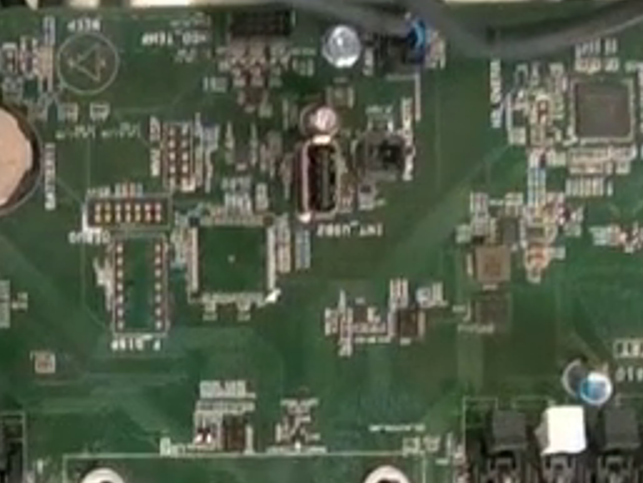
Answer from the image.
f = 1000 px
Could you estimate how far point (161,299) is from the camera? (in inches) 7.7
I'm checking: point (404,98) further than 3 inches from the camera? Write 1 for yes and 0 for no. 1
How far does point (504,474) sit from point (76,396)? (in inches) 3.3
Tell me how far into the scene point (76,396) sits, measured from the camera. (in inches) 7.6
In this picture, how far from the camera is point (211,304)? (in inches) 7.7
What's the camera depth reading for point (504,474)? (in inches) 7.8
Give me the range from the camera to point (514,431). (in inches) 7.2
